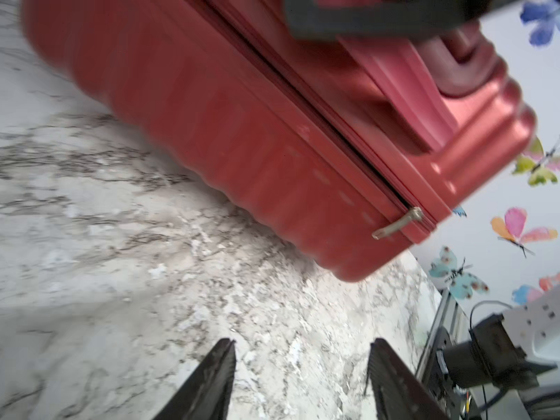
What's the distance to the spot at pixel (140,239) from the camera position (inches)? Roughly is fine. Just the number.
9

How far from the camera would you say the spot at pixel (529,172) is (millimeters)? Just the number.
522

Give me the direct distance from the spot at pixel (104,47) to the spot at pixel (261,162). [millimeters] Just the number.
127

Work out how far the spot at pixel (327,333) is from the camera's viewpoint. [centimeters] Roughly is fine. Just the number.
30

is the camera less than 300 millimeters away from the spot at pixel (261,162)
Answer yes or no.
Yes.

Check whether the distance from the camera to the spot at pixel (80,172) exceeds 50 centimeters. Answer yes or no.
No.

